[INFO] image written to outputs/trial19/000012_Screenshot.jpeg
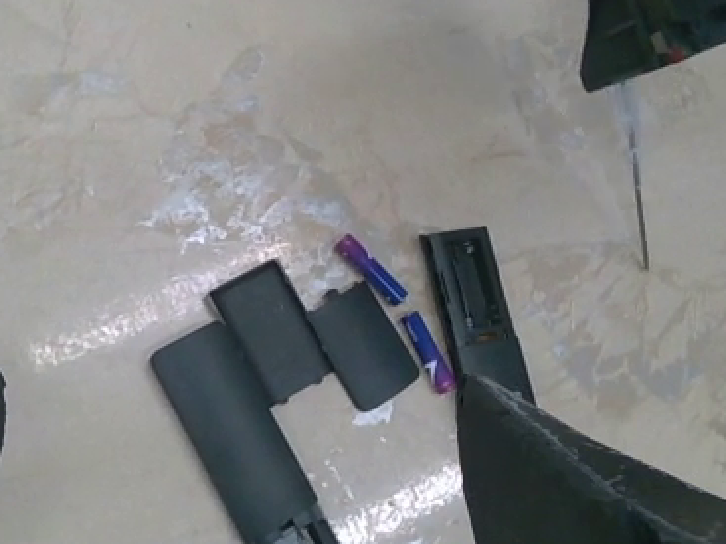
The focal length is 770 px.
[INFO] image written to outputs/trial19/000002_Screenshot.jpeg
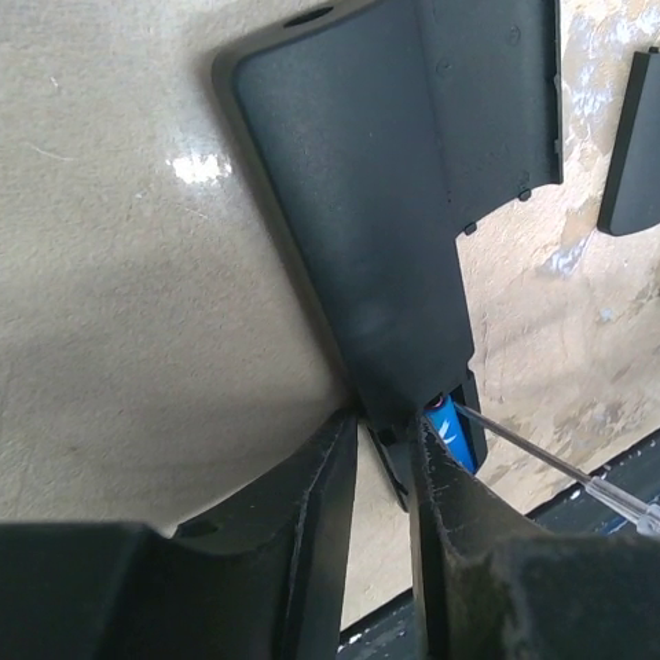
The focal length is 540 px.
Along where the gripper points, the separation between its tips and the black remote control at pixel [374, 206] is 1.1 cm.
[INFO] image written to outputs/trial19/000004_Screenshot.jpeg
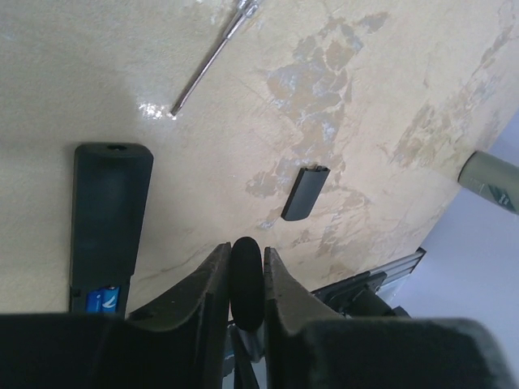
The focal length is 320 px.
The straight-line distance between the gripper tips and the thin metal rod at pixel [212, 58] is 10.6 cm.
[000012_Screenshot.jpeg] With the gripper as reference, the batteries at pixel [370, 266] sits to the right.
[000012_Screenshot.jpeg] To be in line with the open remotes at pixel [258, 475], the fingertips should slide 0.3 cm right.
